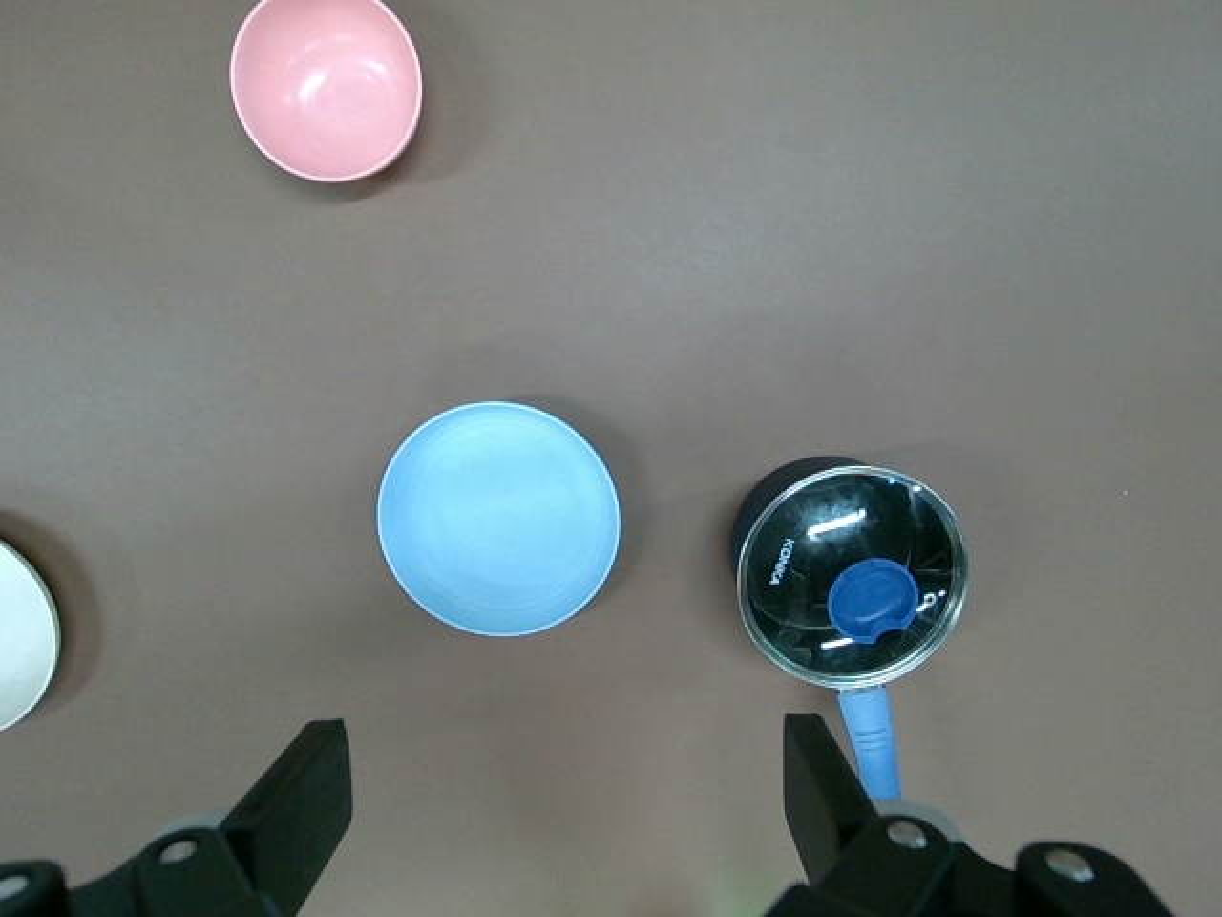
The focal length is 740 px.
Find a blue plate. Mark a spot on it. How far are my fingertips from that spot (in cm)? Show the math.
Where the fingertips would meet: at (567, 730), depth ≈ 16.4 cm
Blue plate: at (499, 518), depth ≈ 62.1 cm
Forward = object depth − fingertip depth = 62.1 − 16.4 = 45.7 cm
Right of the fingertips ≈ -8.7 cm
Down from the fingertips ≈ -1.2 cm
Distance = √(forward² + right² + down²) = √(45.7² + (-8.7)² + (-1.2)²) = 46.5 cm
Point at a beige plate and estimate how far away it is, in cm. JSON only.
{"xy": [18, 640], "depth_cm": 61.4}
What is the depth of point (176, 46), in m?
0.56
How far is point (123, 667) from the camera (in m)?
0.65
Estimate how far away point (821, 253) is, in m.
0.58
